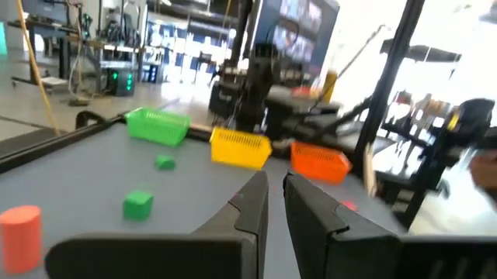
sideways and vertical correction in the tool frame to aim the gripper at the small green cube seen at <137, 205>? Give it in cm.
left 17.1 centimeters; down 15.0 centimeters
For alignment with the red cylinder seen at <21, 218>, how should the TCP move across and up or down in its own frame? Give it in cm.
left 23.3 centimeters; down 9.6 centimeters
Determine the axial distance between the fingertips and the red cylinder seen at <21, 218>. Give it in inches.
4.1 inches
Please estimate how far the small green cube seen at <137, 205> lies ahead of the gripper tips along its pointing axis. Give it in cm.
20.4 centimeters
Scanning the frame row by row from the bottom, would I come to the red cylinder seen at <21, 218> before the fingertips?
yes
